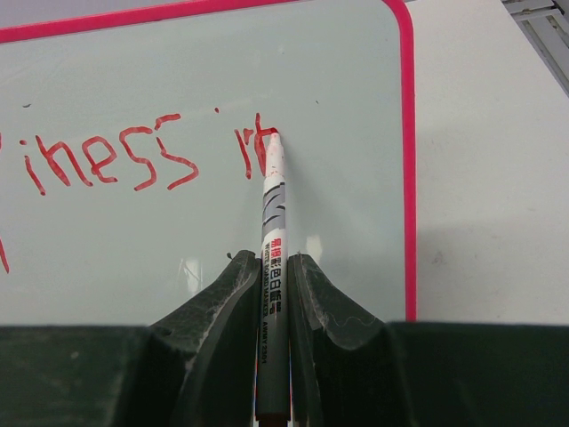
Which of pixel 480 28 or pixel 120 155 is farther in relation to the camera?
pixel 480 28

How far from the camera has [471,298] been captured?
312mm

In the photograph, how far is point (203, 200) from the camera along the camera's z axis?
7.56 inches

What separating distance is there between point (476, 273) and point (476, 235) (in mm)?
36

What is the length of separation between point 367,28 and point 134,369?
170mm

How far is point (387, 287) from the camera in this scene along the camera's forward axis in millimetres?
205

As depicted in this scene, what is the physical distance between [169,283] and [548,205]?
0.330 m

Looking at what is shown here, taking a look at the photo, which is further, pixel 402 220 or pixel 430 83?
pixel 430 83

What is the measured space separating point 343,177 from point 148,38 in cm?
10.8

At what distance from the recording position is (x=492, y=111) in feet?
1.336

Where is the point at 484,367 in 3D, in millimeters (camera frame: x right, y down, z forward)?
(16, 12, 30)

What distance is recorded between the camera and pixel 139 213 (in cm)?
19.5

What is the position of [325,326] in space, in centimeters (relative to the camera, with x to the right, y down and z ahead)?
(0.8, 2.2, 7.5)

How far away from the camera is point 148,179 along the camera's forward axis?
0.620ft

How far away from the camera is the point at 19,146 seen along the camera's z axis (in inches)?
7.32

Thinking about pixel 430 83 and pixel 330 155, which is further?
pixel 430 83

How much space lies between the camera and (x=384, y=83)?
172mm

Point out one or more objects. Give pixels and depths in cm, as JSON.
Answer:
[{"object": "grey marker", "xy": [272, 223], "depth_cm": 14.7}]
